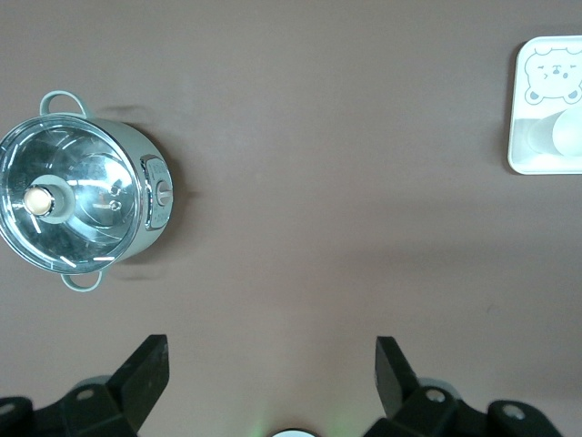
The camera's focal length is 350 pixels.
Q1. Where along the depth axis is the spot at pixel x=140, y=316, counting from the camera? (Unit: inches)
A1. Somewhere near 27.5 inches.

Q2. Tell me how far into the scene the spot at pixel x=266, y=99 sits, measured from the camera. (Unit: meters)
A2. Its depth is about 0.616 meters.

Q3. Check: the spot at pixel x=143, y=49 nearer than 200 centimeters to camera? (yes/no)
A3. yes

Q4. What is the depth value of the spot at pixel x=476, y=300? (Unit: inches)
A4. 25.8 inches, roughly.

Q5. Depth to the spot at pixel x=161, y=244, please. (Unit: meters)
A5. Its depth is about 0.670 meters.

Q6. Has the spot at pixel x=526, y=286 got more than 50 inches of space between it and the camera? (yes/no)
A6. no

